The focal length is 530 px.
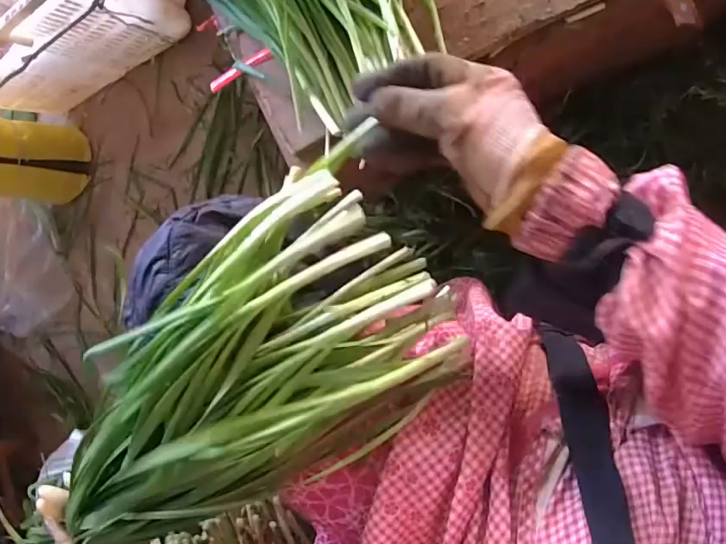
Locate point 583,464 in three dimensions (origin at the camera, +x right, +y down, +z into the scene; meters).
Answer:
(0.139, 0.120, 0.294)

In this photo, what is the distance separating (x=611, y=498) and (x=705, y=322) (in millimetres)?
128

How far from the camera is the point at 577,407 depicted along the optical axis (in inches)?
12.71

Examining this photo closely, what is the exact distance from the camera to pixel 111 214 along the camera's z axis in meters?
0.94

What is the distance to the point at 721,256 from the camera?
21.8cm

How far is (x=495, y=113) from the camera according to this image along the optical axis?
0.27 m

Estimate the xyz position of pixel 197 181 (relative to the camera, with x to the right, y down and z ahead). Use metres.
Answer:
(-0.284, -0.157, 0.872)

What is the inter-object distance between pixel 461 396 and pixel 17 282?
36.06 inches

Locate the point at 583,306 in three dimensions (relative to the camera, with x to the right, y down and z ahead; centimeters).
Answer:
(12.5, 2.0, 28.1)

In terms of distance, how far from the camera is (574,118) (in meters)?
0.55

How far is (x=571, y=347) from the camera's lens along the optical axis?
0.37 meters

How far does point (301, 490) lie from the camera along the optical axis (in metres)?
0.34

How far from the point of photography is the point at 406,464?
0.32 metres

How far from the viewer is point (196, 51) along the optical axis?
855mm
